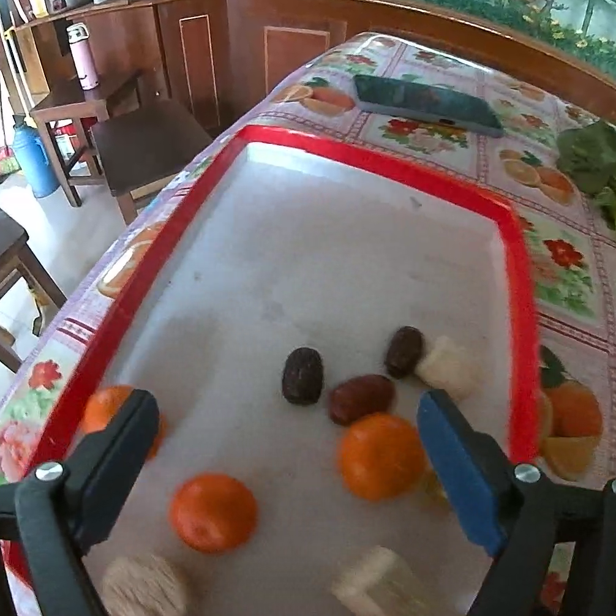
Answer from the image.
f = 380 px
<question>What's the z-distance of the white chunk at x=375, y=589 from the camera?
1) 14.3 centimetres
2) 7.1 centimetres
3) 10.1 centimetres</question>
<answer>3</answer>
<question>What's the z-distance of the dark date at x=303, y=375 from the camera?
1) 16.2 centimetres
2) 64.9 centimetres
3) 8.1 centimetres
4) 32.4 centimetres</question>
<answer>1</answer>
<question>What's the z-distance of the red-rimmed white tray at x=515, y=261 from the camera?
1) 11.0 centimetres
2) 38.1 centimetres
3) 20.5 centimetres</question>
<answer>3</answer>
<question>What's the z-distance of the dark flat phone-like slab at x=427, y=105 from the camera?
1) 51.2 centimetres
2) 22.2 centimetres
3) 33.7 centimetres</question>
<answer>3</answer>
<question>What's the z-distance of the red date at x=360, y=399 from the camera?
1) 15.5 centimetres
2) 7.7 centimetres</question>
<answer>1</answer>
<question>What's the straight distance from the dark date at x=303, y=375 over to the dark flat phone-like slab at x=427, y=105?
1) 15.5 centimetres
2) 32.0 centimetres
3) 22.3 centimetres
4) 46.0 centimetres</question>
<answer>2</answer>
